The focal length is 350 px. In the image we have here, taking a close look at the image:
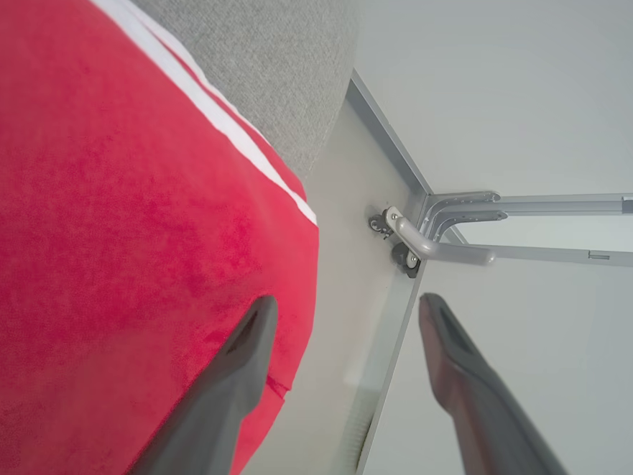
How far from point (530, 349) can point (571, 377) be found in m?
0.08

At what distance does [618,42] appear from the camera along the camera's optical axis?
1.460 feet

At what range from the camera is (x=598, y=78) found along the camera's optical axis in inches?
19.44

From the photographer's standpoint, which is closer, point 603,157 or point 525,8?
point 525,8

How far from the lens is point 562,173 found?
0.66m

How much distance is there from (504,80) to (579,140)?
0.18 m

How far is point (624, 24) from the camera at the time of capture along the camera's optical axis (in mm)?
426

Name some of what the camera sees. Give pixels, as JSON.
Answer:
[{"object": "garment", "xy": [62, 238]}, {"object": "bracket", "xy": [459, 255]}]

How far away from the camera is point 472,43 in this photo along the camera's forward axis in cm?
52.6

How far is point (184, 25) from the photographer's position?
0.16 m

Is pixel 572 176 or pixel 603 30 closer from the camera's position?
pixel 603 30

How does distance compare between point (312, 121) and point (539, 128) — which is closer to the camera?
point (312, 121)

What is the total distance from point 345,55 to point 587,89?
47.4cm

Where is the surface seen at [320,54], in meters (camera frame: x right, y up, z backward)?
(0.002, 0.110, -0.226)

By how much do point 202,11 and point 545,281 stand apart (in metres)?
0.73

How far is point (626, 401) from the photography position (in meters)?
0.49

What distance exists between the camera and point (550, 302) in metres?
0.63

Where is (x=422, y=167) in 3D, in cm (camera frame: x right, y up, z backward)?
(24.0, 15.8, -80.7)
